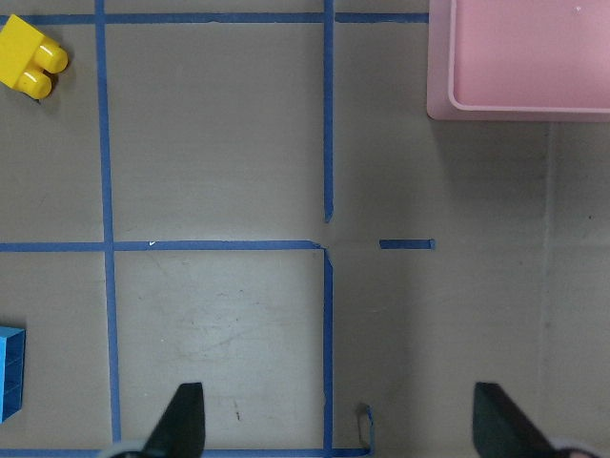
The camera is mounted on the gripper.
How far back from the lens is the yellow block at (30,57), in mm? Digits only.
438
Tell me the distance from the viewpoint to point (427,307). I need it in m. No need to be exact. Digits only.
0.49
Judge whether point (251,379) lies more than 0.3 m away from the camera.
Yes
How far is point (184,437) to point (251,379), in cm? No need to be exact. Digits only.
39
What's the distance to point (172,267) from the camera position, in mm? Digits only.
486
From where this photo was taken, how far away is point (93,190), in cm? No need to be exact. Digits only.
48
